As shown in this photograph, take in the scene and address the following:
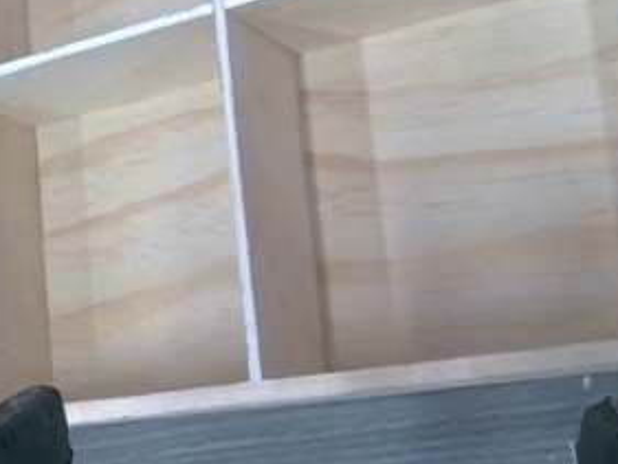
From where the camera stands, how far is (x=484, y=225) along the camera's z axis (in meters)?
0.280

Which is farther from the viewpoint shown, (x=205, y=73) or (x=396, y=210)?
(x=205, y=73)

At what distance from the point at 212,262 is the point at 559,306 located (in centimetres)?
11.6

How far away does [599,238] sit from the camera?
0.266m

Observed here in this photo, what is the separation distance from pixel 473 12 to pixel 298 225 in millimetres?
83

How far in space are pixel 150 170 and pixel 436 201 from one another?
105 millimetres

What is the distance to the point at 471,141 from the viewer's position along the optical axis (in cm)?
28.6

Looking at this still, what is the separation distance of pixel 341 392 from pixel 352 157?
8.7 centimetres

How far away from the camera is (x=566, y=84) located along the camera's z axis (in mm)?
276

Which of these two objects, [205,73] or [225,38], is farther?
[205,73]

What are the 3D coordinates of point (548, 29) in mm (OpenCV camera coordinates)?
(70, -59, 281)

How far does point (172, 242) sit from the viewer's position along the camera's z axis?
12.89 inches

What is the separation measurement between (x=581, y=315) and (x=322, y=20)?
0.381 ft

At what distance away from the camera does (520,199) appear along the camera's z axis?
277mm

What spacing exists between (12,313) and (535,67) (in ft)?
0.629

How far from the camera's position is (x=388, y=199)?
29.4cm

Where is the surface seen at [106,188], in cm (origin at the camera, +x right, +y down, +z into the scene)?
(-7.1, -1.5, 34.2)

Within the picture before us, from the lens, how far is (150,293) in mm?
328

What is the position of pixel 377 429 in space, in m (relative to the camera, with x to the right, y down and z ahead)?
(0.021, 0.061, 0.290)

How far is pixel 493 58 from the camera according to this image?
11.28 inches
